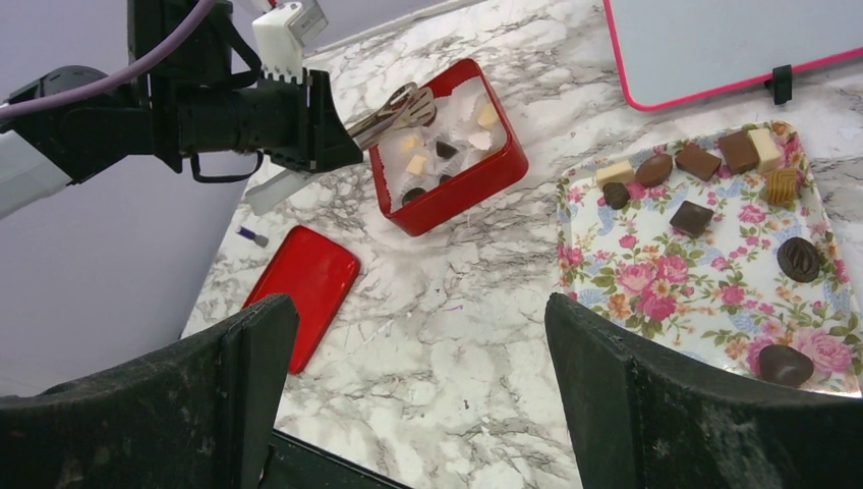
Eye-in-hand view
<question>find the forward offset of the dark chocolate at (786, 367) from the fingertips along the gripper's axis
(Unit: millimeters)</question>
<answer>53 mm.</answer>
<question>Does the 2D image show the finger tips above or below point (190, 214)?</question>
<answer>Below.</answer>
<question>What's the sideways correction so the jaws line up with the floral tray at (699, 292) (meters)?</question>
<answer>0.235 m right.</answer>
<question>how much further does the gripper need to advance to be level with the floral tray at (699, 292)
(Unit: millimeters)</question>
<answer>132 mm.</answer>
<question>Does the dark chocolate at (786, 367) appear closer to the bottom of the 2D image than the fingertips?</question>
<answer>Yes.</answer>
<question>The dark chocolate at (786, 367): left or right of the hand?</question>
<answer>Right.</answer>
